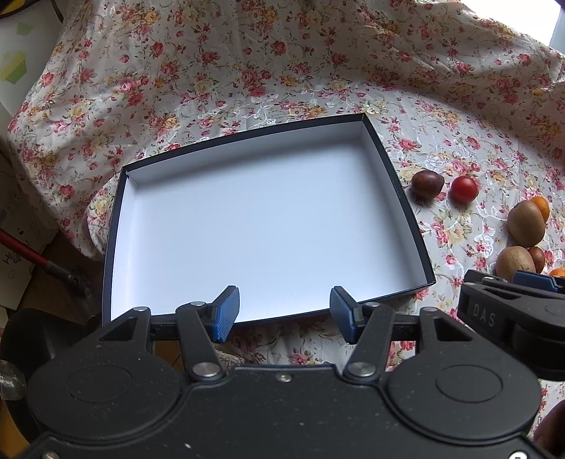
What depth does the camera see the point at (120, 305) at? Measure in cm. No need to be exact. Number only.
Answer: 24
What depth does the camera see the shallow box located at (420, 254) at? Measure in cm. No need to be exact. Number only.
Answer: 22
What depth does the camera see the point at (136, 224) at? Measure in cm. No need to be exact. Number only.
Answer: 30
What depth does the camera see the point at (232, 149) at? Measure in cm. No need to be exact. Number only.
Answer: 31
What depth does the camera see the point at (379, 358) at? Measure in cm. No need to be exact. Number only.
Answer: 6
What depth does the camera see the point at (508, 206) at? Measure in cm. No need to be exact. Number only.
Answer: 26
